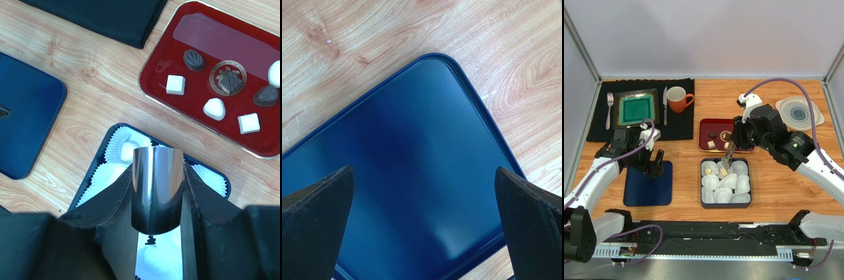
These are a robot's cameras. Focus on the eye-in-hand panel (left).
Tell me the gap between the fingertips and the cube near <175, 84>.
roughly 25.0 cm
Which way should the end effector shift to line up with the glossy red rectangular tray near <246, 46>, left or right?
right
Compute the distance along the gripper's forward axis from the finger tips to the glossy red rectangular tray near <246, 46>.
roughly 26.7 cm
